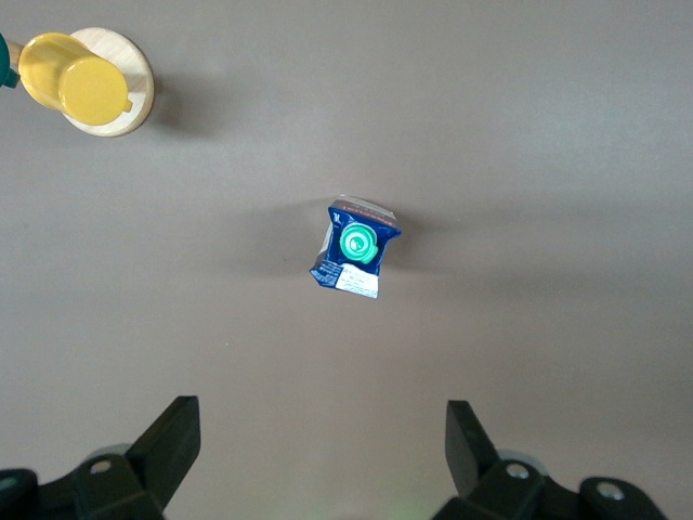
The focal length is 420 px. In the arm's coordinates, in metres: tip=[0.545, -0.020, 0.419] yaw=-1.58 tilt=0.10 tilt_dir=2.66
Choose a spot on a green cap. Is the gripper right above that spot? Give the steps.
Green cap: pixel (357, 243)
Where the gripper would land: (349, 291)
Gap right in the picture ≈ 0.009 m
Gap up in the picture ≈ 0.044 m
Picture right, in the arm's axes = (cos(yaw), sin(yaw)) = (cos(-1.58), sin(-1.58)) = (-0.009, -1.000)
Picture up, in the arm's axes = (-sin(yaw), cos(yaw)) = (1.000, -0.009)
Move = gap right × picture right + gap up × picture up = 0.009 × (-0.009, -1.000) + 0.044 × (1.000, -0.009) = (0.044, -0.009) m
Goal = tip + move = (0.545, -0.020) + (0.044, -0.009) = (0.589, -0.029) m
Length of the move = √(0.044² + (-0.009)²) = 0.045 m
Lined up (within 0.02 m)? 0.045 ≥ 0.02, so no
